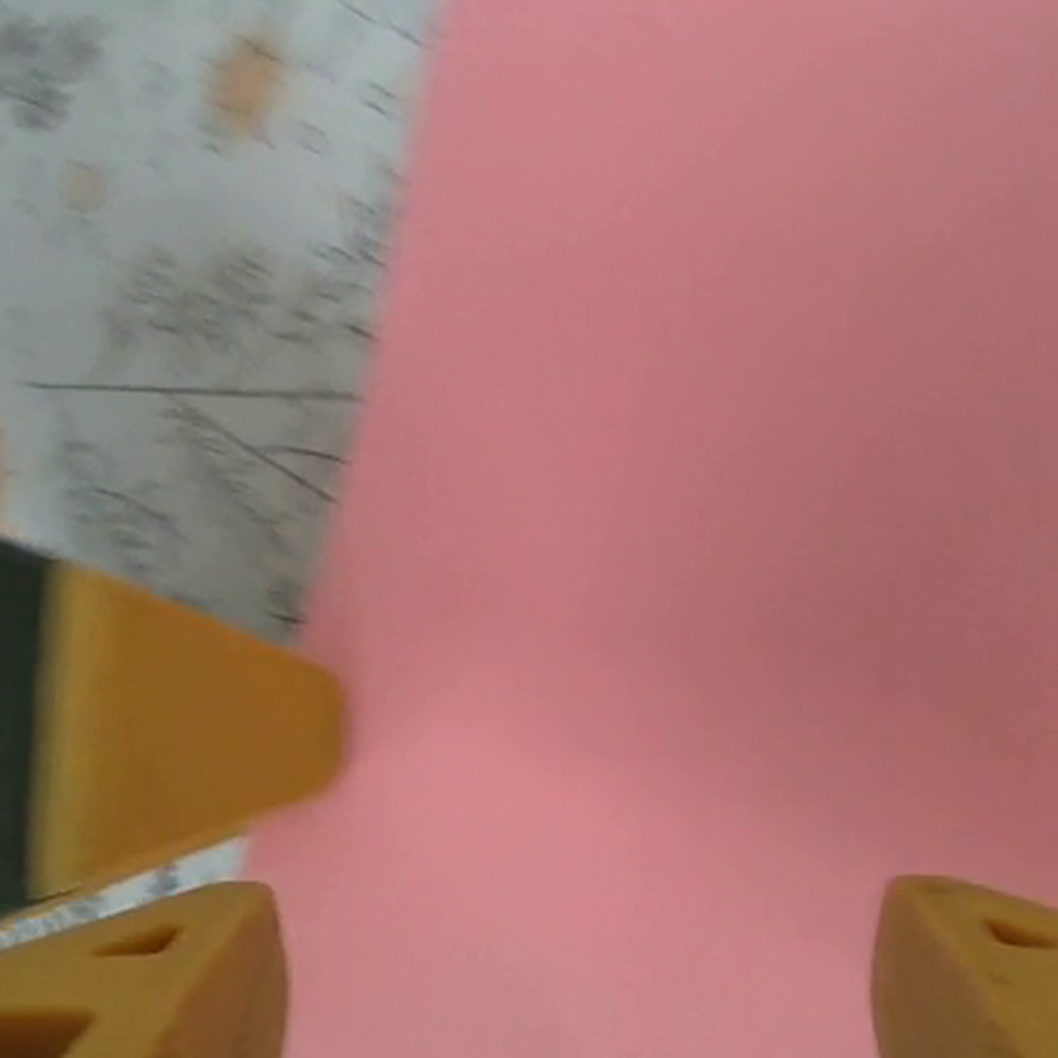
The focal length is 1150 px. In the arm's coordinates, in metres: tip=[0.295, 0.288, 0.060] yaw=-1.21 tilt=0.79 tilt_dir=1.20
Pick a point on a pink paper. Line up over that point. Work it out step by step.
Pink paper: pixel (723, 589)
Going straight down, the gripper lands at: (825, 829)
Error right in the image ~ -0.012 m
Error up in the image ~ 0.027 m
Image right, in the arm's axes = (cos(yaw), sin(yaw)) = (cos(-1.21), sin(-1.21)) = (0.353, -0.936)
Image up, in the arm's axes = (-sin(yaw), cos(yaw)) = (0.936, 0.353)
Move = error right * image right + error up * image up = -0.012 * (0.353, -0.936) + 0.027 * (0.936, 0.353) = (0.021, 0.021) m
Goal = tip + move = (0.295, 0.288) + (0.021, 0.021) = (0.316, 0.309) m
Length of the move = sqrt(0.021**2 + 0.021**2) = 0.030 m
Lined up before the move (within 0.02 m)? 0.030 >= 0.02, so no
